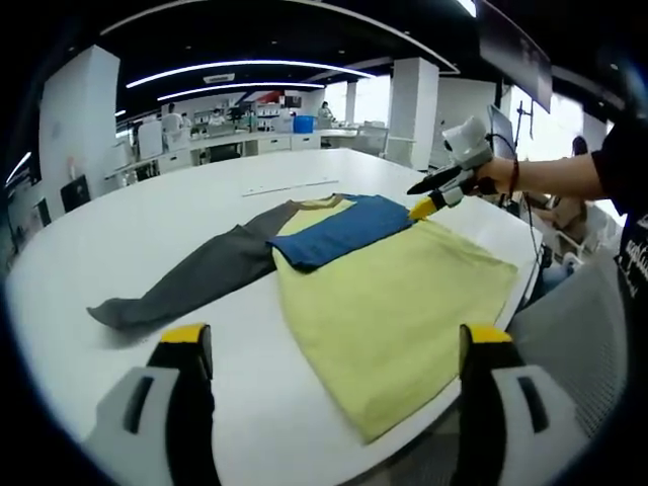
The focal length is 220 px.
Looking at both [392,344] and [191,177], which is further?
[191,177]

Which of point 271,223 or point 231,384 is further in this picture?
point 271,223

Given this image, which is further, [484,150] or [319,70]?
[319,70]

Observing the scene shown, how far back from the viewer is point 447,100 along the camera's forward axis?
3777 millimetres

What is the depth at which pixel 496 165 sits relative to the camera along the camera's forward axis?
0.259 metres

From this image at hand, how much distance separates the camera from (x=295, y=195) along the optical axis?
53.2 cm

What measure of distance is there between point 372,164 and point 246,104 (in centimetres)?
574.1

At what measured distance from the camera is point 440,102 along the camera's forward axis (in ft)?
12.900

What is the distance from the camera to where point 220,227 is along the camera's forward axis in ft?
1.244

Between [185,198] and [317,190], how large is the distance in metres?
0.394

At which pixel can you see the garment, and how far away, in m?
(385,304), 0.243 m

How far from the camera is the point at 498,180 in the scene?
0.265 m

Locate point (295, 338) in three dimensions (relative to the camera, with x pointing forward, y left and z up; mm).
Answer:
(199, 39, -101)

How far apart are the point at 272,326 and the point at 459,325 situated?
216 mm

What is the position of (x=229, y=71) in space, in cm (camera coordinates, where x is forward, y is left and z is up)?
(401.4, 287.7, 464.1)

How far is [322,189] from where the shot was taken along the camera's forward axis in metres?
0.582

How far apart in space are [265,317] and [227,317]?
47 mm

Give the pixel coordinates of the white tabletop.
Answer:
(122, 233)

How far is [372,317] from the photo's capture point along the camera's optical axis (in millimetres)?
226
